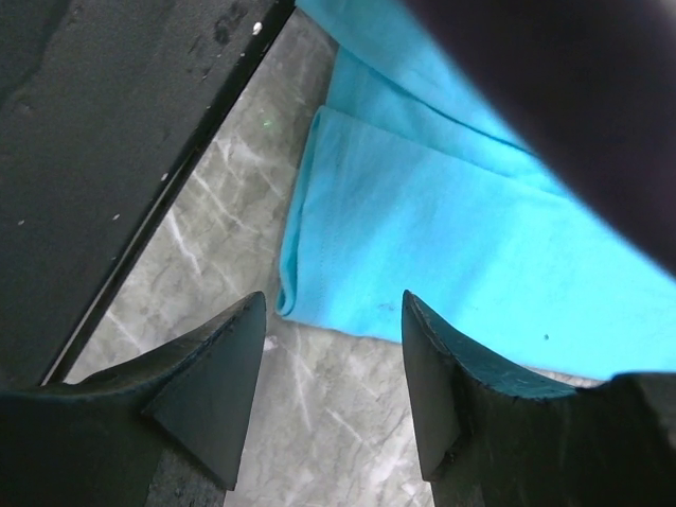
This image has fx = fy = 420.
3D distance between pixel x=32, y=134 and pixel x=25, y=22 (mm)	43
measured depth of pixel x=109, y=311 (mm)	191
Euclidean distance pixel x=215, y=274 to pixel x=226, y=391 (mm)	106
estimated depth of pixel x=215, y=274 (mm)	200
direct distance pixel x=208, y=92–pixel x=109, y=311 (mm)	109
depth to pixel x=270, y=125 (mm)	197
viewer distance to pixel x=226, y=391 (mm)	102
